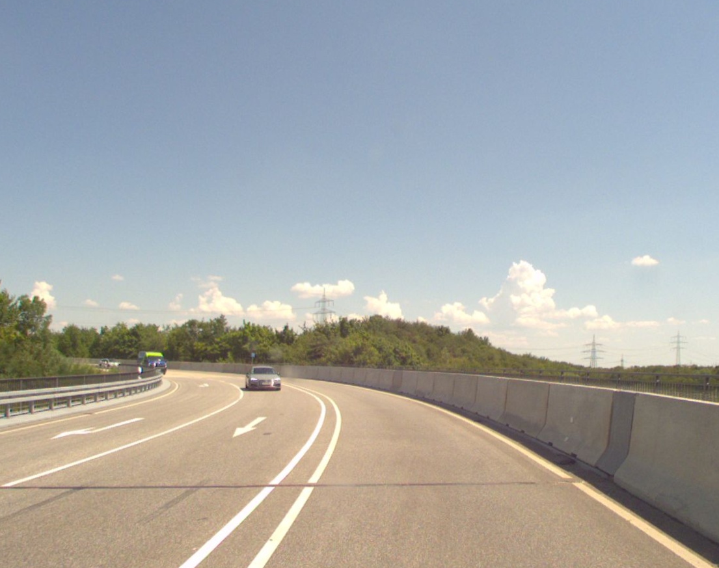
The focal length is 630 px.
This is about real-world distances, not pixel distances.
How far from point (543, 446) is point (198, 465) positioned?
20.3 feet

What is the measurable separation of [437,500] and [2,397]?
46.5 ft

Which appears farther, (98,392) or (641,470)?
(98,392)

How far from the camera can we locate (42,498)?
757cm

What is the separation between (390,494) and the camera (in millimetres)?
7294

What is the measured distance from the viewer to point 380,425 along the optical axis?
52.4 ft

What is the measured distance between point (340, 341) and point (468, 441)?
195 ft

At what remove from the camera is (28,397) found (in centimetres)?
1831

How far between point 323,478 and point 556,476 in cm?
324

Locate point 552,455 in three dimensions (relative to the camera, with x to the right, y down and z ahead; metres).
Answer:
(3.33, 2.90, 10.38)

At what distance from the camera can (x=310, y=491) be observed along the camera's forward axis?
7.65 meters

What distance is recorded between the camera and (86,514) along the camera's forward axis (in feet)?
21.7

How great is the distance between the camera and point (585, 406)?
9902 millimetres

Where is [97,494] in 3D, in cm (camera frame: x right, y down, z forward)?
(-320, 255, 769)

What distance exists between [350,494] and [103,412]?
1647 cm

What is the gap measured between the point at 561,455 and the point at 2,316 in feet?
253

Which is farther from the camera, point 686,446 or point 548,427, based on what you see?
point 548,427

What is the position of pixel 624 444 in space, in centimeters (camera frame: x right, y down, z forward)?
(359, 213, 812)

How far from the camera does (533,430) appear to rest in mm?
12584

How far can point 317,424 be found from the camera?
16286 millimetres

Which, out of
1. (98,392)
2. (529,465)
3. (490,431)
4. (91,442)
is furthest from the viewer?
(98,392)

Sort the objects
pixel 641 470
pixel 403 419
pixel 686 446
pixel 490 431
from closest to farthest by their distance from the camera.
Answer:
pixel 686 446 → pixel 641 470 → pixel 490 431 → pixel 403 419

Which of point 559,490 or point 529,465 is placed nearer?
point 559,490
